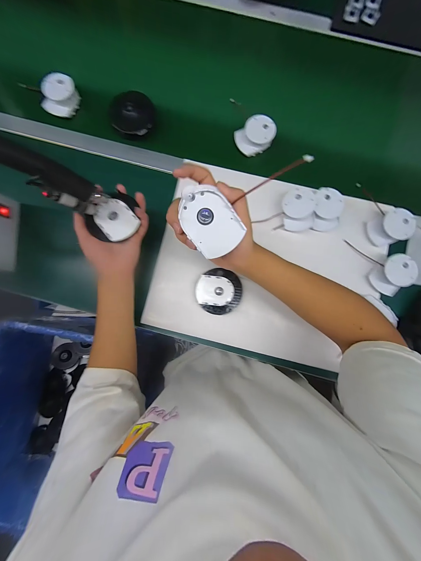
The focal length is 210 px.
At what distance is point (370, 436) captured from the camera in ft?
0.715

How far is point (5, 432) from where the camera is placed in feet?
2.265

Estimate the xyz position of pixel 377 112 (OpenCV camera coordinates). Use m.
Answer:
(0.467, -0.471, 0.586)

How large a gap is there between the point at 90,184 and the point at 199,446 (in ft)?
1.189

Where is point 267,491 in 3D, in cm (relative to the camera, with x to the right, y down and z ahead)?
(4.7, 17.5, 17.4)

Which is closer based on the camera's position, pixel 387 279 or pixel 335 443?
pixel 335 443

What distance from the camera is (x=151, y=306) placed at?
0.457 meters

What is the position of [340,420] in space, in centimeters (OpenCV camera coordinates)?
(15.1, 16.3, 24.4)

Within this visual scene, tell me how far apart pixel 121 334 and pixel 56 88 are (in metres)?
0.564

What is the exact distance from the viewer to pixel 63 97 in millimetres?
476

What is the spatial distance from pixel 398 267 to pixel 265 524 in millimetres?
474

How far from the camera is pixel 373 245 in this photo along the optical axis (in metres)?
0.451

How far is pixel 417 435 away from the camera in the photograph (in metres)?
0.199

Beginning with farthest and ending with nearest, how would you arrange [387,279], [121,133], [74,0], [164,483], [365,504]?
1. [74,0]
2. [121,133]
3. [387,279]
4. [164,483]
5. [365,504]

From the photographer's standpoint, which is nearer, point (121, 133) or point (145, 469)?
point (145, 469)

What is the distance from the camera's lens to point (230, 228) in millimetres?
247

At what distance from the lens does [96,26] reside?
0.658m

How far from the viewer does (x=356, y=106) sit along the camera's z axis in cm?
59.7

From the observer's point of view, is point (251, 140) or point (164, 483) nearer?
point (164, 483)

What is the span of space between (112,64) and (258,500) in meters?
1.152

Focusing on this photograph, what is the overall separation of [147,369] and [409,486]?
77.9cm

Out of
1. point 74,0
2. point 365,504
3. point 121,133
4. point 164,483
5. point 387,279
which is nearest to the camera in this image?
point 365,504

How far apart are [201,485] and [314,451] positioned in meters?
0.113
